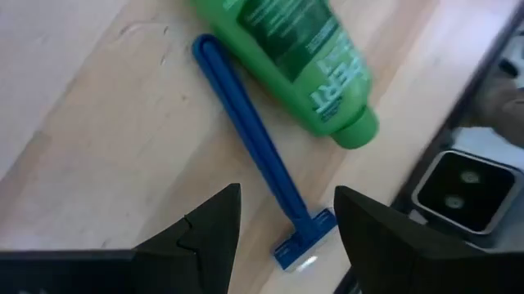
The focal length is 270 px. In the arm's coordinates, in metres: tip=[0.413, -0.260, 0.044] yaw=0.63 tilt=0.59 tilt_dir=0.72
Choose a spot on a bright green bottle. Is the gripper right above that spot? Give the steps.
Bright green bottle: pixel (305, 55)
Spot straight below the gripper: (278, 189)
Offset right in the picture ≈ 0.000 m
Offset up in the picture ≈ 0.054 m
Picture right, in the arm's axes = (cos(yaw), sin(yaw)) = (cos(0.63), sin(0.63)) = (0.808, 0.589)
Picture up, in the arm's axes = (-sin(yaw), cos(yaw)) = (-0.589, 0.808)
Move = offset right · picture right + offset up · picture up = 0.000 · (0.808, 0.589) + 0.054 · (-0.589, 0.808) = (-0.032, 0.044) m
Goal = tip + move = (0.413, -0.260) + (-0.032, 0.044) = (0.381, -0.216) m
Length of the move = √((-0.032)² + 0.044²) = 0.054 m
Lined up (within 0.02 m)? 0.054 ≥ 0.02, so no
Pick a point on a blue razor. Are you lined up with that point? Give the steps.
Blue razor: pixel (252, 151)
Spot straight below the gripper: (278, 189)
Offset right in the picture ≈ -0.009 m
Offset up in the picture ≈ 0.018 m
Picture right, in the arm's axes = (cos(yaw), sin(yaw)) = (cos(0.63), sin(0.63)) = (0.808, 0.589)
Picture up, in the arm's axes = (-sin(yaw), cos(yaw)) = (-0.589, 0.808)
Move = offset right · picture right + offset up · picture up = -0.009 · (0.808, 0.589) + 0.018 · (-0.589, 0.808) = (-0.018, 0.009) m
Goal = tip + move = (0.413, -0.260) + (-0.018, 0.009) = (0.395, -0.251) m
Length of the move = √((-0.018)² + 0.009²) = 0.02012 m
Lined up (within 0.02 m)? 0.02012 ≥ 0.02, so no
